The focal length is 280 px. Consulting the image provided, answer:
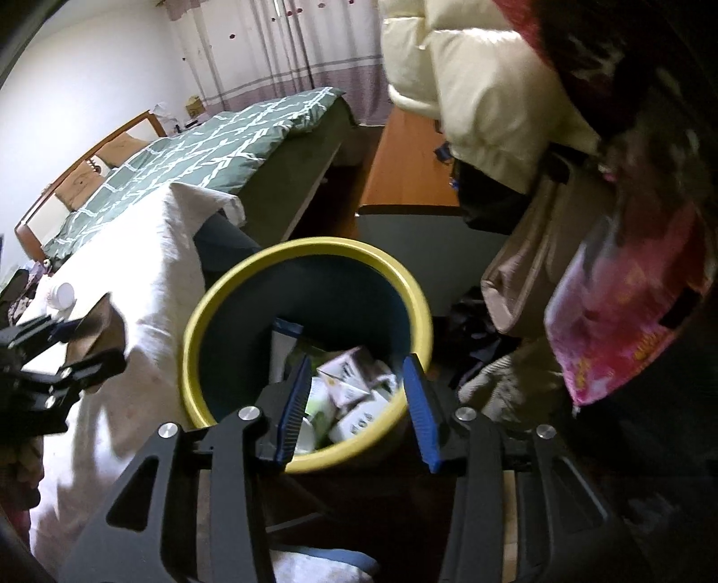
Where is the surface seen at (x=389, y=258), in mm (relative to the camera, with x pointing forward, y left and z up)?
(256, -31, 33)

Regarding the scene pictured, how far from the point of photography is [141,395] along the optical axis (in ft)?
0.49

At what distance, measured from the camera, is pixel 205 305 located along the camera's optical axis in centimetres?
25.7

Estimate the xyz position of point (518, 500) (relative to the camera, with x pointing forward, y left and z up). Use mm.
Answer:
(47, -43, -54)

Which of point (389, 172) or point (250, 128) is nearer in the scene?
point (389, 172)

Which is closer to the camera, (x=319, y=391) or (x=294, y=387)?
(x=294, y=387)

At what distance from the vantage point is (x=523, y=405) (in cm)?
29.4

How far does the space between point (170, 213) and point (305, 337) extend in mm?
268

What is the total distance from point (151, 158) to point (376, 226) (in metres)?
2.24

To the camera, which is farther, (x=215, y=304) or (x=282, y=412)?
(x=215, y=304)

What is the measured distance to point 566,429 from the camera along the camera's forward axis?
0.20 metres

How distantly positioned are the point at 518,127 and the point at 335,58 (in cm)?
275.7

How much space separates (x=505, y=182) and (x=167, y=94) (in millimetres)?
3609

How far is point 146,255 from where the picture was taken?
25.7cm

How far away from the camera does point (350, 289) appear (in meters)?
0.30

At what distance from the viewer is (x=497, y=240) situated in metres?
0.51

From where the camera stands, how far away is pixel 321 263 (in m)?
0.30
